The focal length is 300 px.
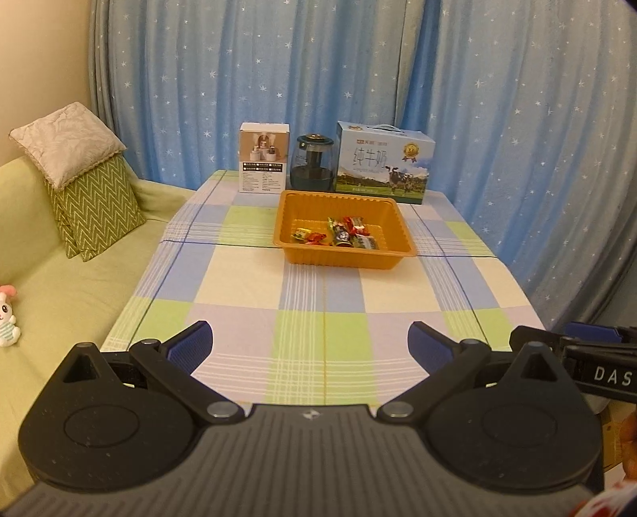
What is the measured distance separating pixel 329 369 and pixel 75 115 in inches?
57.03

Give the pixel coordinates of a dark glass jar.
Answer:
[312, 168]

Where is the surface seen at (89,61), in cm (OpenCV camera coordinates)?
(-120.9, -104.0, 96.5)

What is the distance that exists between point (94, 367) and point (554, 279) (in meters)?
1.493

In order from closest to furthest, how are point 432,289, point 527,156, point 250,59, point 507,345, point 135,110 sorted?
point 507,345 < point 432,289 < point 527,156 < point 250,59 < point 135,110

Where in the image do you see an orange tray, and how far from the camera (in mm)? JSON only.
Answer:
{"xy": [403, 250], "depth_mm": 593}

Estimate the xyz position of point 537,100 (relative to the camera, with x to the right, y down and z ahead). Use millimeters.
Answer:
(760, -535, 714)

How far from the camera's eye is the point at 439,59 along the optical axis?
74.3cm

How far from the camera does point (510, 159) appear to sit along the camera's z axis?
2.885 ft

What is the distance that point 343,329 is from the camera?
1.544 feet

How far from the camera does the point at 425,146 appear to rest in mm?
775

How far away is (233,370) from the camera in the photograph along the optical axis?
1.269 ft

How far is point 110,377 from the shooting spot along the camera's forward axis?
63 millimetres

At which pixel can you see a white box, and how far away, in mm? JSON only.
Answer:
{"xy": [263, 162], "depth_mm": 782}

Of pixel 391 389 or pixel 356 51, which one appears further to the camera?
pixel 356 51

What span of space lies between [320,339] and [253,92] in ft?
3.199

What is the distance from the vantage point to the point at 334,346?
442 millimetres

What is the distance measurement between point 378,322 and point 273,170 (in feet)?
1.707

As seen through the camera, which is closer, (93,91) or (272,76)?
(272,76)

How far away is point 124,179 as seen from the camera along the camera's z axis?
1.124 meters

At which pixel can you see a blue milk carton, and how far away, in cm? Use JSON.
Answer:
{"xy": [385, 162], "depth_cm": 80.0}
